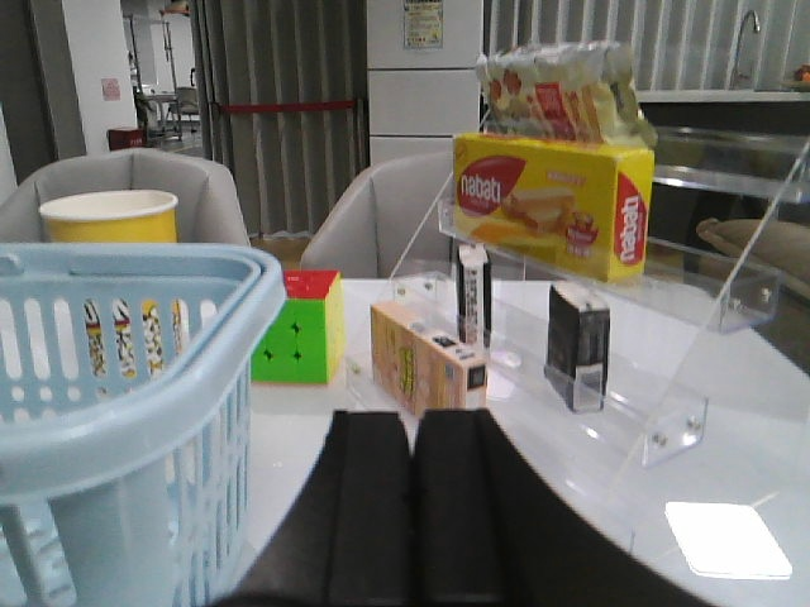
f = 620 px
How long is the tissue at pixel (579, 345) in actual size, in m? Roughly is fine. 0.09 m
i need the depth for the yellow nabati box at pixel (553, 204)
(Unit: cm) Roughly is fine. 48 cm
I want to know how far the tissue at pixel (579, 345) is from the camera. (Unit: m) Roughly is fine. 0.41 m
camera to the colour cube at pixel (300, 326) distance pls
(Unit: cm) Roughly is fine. 60 cm
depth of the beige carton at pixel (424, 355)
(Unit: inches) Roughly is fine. 20 in
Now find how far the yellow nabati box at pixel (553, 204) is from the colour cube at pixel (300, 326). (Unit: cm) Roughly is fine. 27 cm
